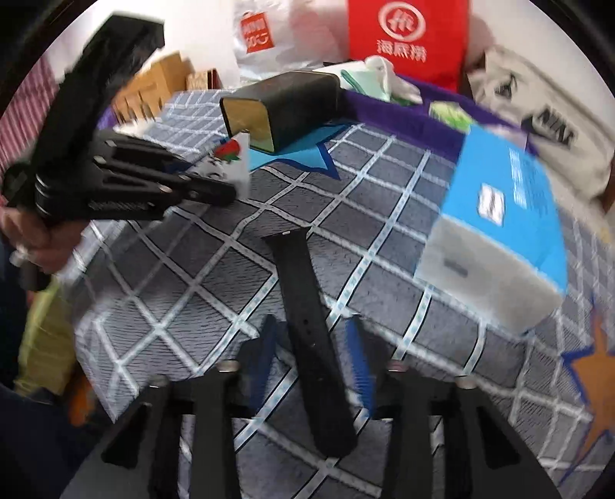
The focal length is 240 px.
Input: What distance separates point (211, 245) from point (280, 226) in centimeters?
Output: 5.2
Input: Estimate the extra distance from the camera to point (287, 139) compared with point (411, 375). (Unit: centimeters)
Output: 14.8
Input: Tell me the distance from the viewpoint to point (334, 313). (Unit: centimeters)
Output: 12.8
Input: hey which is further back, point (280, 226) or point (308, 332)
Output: point (280, 226)
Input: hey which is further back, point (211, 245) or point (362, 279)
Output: point (211, 245)
